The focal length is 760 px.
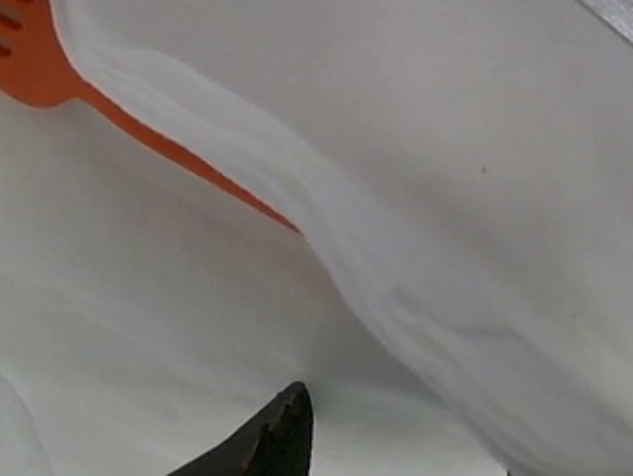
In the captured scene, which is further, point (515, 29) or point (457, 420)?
point (457, 420)

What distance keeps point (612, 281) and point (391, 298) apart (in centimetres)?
4.0

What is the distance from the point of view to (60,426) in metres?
0.151

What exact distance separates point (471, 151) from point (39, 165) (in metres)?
0.070

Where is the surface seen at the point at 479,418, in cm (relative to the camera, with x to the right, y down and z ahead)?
(3.1, 3.5, 13.7)

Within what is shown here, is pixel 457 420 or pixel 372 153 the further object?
pixel 457 420

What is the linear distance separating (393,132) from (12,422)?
0.096 m

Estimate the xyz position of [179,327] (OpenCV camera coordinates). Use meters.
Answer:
(-0.025, 0.017, 0.138)

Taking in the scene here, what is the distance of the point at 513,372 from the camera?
0.439 ft

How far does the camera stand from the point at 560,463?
0.095 meters

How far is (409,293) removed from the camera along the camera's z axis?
0.426ft

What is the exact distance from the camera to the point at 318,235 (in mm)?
127

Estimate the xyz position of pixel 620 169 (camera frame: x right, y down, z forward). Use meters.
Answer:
(0.050, -0.012, 0.120)

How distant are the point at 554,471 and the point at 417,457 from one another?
54 mm

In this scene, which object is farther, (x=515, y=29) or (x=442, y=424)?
(x=442, y=424)

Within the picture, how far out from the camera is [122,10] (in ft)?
0.374

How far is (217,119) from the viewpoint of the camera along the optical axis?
0.394ft

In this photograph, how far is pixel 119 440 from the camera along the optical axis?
0.151 meters

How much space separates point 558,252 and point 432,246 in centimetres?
2.2

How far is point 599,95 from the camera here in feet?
0.380

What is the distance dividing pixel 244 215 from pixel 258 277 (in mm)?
11
